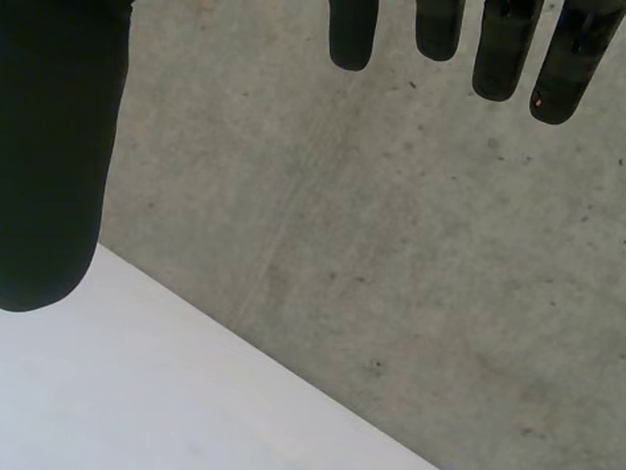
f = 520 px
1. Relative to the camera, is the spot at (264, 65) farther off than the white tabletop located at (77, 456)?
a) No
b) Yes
b) Yes
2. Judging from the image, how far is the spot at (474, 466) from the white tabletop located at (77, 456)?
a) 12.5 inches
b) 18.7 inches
b) 18.7 inches
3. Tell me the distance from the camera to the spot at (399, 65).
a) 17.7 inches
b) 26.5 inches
b) 26.5 inches
